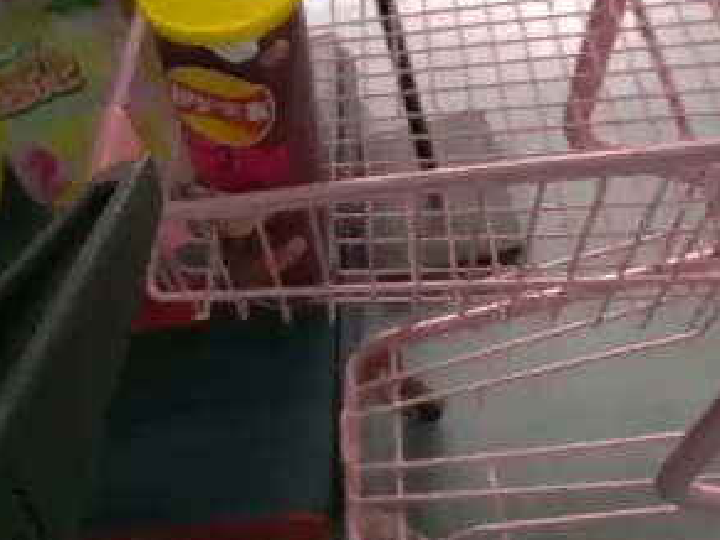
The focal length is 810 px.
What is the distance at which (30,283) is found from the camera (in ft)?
0.30

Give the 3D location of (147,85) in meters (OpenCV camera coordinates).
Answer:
(-0.162, -0.142, 0.620)

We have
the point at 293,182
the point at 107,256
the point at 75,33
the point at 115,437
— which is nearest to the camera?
the point at 107,256

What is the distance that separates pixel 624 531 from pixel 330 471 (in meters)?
0.35

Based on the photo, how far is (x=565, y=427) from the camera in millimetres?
1058

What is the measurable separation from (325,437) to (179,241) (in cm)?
58.5

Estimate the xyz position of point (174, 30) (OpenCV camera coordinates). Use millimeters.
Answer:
(-73, -94, 316)

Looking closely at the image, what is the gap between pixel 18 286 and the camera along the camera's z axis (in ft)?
0.30

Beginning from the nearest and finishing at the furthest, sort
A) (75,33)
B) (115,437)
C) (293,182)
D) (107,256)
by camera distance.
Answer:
(107,256) < (293,182) < (75,33) < (115,437)

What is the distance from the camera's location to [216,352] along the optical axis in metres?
1.04

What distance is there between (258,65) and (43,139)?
357mm

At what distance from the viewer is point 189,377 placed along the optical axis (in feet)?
3.39

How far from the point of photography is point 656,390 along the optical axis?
1063 millimetres

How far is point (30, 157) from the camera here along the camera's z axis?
2.089ft

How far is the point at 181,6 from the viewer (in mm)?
318

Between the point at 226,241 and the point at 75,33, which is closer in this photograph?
the point at 226,241

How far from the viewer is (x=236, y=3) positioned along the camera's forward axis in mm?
316

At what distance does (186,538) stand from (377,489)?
226 millimetres

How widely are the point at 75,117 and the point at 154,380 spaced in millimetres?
499

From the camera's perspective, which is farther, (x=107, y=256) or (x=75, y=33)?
(x=75, y=33)

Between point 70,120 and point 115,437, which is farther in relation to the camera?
point 115,437

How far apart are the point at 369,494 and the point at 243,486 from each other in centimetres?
15.6

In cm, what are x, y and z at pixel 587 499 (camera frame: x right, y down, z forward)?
(27.4, 27.5, 98.7)
